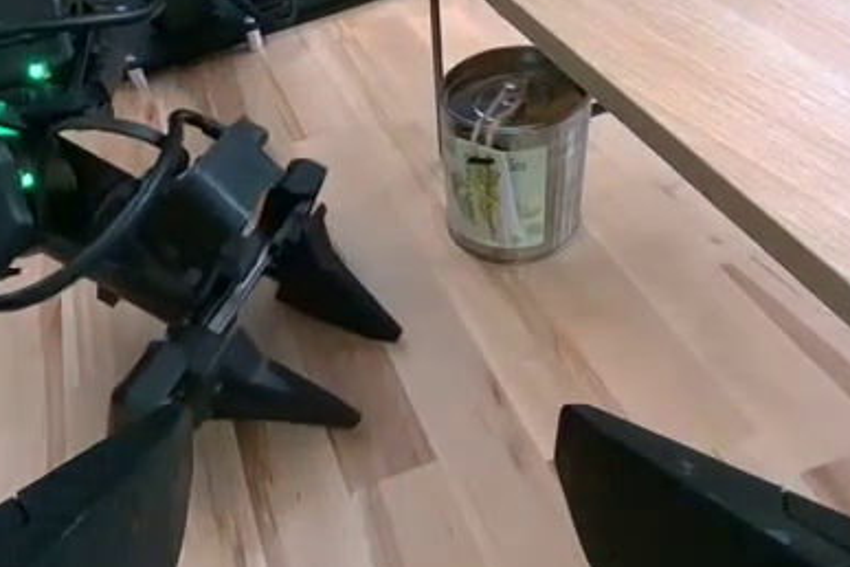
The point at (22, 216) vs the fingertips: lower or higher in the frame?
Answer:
higher
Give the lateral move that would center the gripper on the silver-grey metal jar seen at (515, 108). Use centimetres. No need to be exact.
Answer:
right 9
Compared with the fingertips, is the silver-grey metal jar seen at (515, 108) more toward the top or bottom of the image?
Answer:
top
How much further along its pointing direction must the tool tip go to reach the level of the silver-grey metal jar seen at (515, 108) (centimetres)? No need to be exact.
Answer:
27
